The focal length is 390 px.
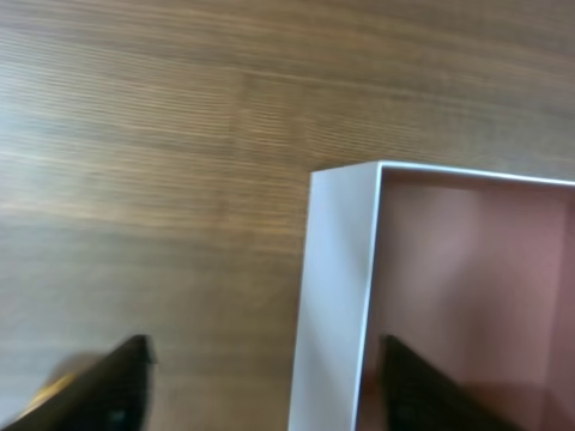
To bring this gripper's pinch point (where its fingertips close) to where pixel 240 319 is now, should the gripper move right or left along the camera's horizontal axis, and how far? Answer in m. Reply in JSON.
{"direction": "left", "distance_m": 0.023}

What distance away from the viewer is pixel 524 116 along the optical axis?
27.3 centimetres

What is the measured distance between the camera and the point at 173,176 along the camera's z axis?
0.22m

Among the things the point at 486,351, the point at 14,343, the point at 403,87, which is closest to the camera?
the point at 14,343

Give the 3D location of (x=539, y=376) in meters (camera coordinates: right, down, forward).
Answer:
(0.182, 0.116, 0.287)

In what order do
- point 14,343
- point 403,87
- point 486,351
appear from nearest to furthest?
point 14,343
point 403,87
point 486,351

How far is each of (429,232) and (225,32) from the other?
179mm

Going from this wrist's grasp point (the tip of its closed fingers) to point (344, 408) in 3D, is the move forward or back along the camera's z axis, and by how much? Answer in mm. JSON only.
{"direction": "forward", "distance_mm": 70}

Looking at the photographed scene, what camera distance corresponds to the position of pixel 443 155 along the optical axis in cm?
26.1

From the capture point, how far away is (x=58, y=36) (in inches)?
8.11

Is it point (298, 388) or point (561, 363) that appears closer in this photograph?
point (298, 388)

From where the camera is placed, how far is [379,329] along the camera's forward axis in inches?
10.13

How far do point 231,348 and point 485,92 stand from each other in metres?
0.23

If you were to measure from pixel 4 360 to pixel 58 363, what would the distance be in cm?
2.8

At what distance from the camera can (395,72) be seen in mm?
250

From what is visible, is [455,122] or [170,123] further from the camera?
[455,122]

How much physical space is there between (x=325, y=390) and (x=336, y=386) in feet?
0.05

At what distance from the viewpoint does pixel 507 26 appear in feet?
0.87

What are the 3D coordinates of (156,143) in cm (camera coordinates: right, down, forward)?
(-7.6, -4.2, 22.0)

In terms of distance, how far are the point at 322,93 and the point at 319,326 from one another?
0.14 meters

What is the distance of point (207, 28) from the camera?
0.22 m

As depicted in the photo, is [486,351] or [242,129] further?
[486,351]

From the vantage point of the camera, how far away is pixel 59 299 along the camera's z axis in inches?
8.39

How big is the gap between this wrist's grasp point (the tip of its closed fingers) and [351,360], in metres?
0.08

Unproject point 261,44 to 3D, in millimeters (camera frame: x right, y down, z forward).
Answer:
(-16, -102, 231)

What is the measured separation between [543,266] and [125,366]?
0.30m

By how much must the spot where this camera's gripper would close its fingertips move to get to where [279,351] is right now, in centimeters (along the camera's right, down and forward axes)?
(0.1, 5.1, 14.8)
